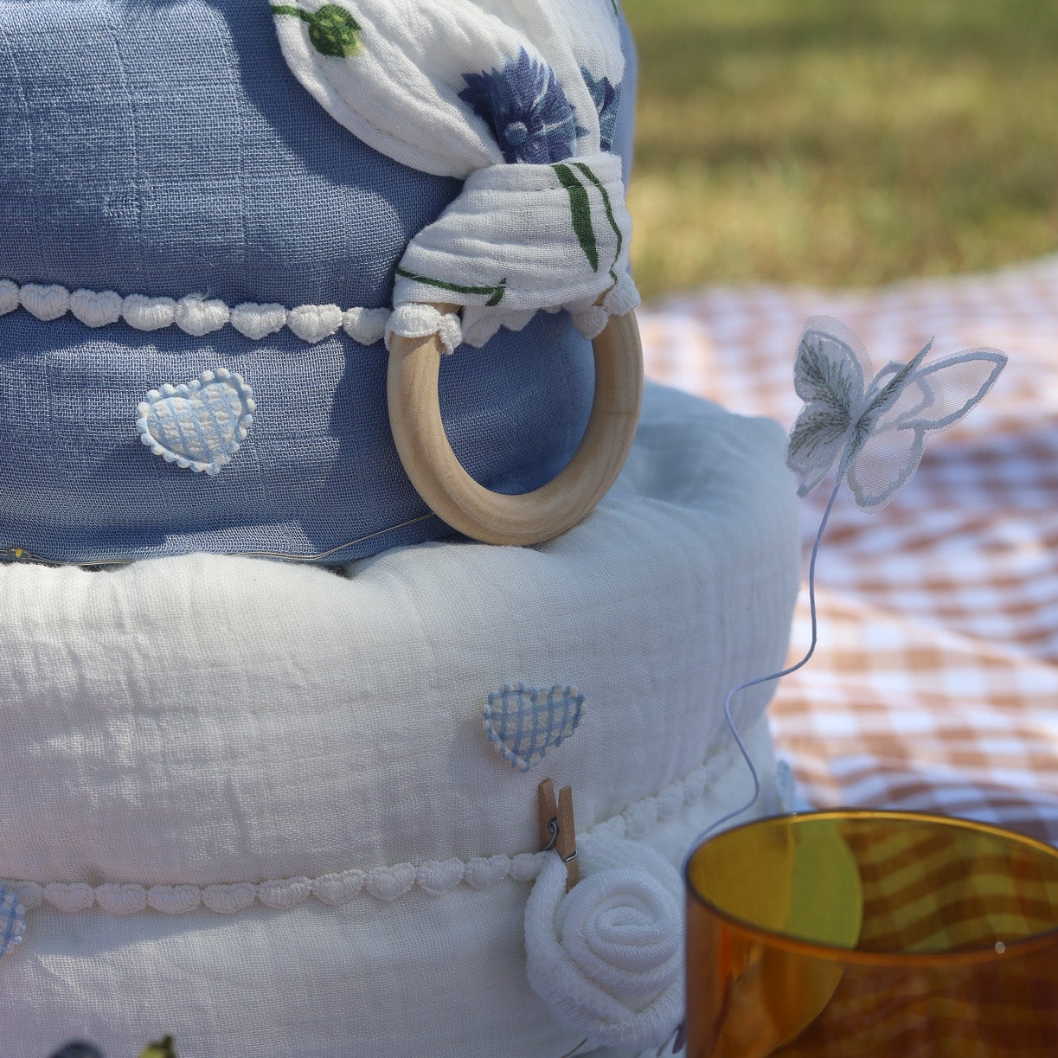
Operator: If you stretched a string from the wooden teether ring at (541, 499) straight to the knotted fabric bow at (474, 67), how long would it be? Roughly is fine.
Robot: Approximately 0.11 m
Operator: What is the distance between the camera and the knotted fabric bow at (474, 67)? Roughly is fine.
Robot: Approximately 0.61 m
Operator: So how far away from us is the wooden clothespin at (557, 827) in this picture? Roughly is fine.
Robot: Approximately 0.62 m
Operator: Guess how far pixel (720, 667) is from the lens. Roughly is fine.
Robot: Approximately 0.66 m
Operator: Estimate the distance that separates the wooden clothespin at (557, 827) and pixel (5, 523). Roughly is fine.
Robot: Approximately 0.15 m
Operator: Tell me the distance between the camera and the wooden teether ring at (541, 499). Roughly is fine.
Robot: Approximately 0.64 m
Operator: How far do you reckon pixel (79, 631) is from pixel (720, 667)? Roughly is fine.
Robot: Approximately 0.17 m
